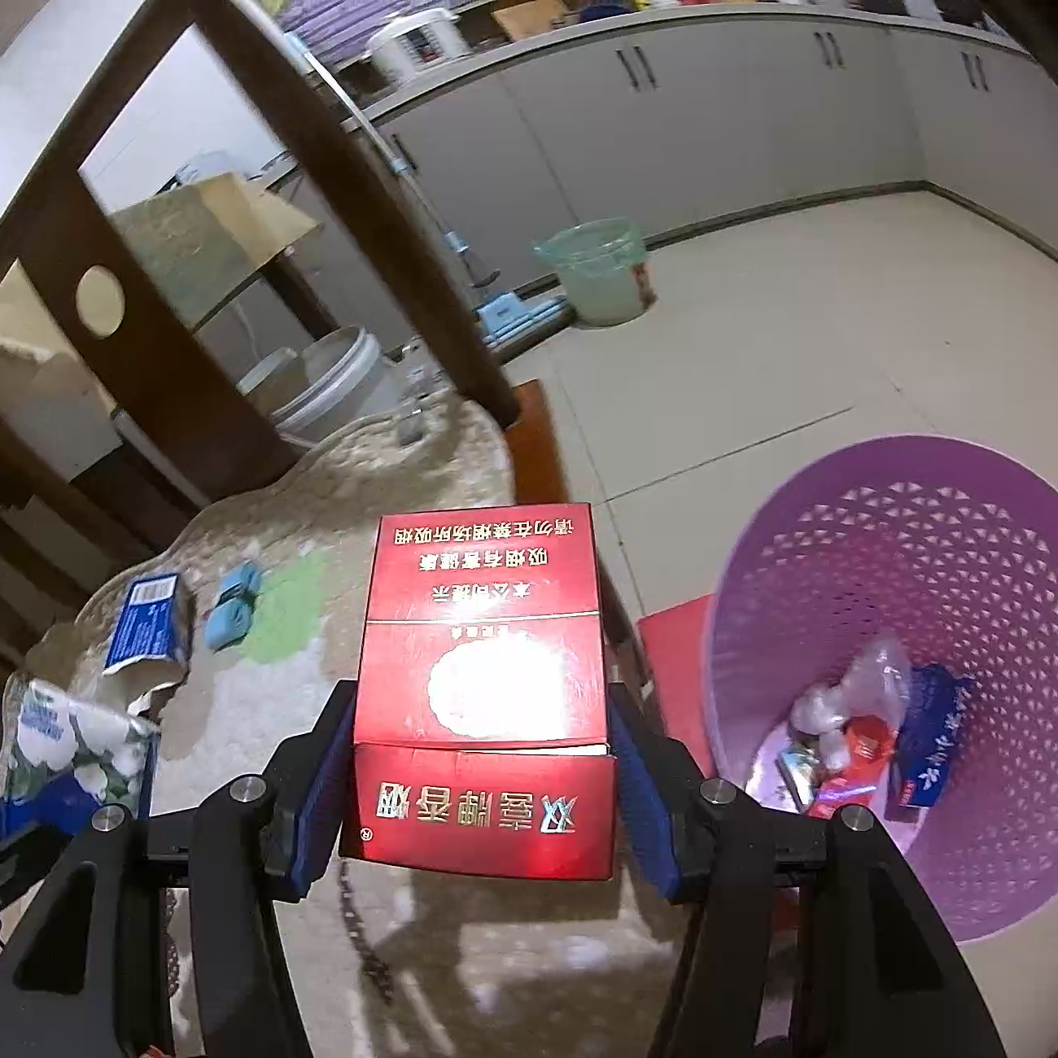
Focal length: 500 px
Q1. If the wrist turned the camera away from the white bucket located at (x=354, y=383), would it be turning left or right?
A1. right

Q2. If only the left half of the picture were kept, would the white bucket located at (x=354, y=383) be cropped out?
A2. no

